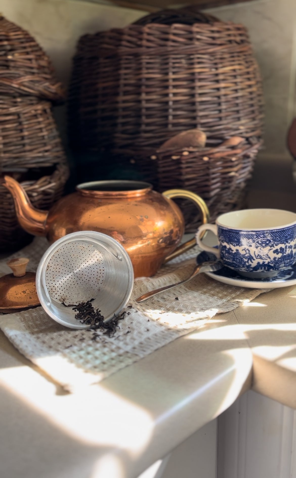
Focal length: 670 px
**open gripper how much for the perforated strainer basket seen at (84,276)?**
4 in

**What does the copper teapot measure lengthwise?**
8 in

**For the log: distance between the copper teapot seen at (115,219) and the silver teaspoon seen at (195,271)?**
4 in

